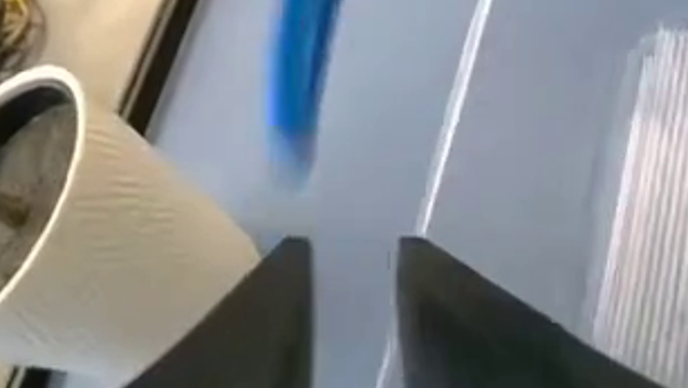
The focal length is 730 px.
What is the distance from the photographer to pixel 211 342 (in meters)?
0.072

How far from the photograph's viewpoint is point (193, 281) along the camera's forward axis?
326mm

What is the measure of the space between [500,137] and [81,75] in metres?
2.353

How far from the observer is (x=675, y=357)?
0.829 feet

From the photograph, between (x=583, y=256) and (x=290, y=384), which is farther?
(x=583, y=256)

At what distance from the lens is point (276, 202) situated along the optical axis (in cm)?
39.2

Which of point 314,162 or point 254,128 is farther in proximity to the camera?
point 254,128

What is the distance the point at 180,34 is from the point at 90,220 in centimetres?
27.8

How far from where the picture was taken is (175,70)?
0.504 meters

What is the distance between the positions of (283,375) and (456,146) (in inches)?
6.53

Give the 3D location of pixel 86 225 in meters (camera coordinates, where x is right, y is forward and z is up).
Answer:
(-0.097, 0.268, -0.012)

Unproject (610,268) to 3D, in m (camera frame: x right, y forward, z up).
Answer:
(0.097, 0.277, -0.027)

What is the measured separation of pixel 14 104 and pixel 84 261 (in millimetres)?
110

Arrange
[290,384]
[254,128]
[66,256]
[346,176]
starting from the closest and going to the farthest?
[290,384]
[66,256]
[346,176]
[254,128]

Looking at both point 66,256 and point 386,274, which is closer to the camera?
point 66,256

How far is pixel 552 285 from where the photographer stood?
28.6 cm

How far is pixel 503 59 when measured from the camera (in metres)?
0.246

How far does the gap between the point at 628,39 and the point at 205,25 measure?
30.0 centimetres

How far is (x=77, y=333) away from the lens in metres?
0.287

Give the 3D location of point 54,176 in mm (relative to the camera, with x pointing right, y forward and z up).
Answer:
(-127, 310, 8)

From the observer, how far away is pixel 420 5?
39.6 cm

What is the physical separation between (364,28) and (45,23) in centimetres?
264.4

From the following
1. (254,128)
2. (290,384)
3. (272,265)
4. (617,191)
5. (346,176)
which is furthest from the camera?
(254,128)
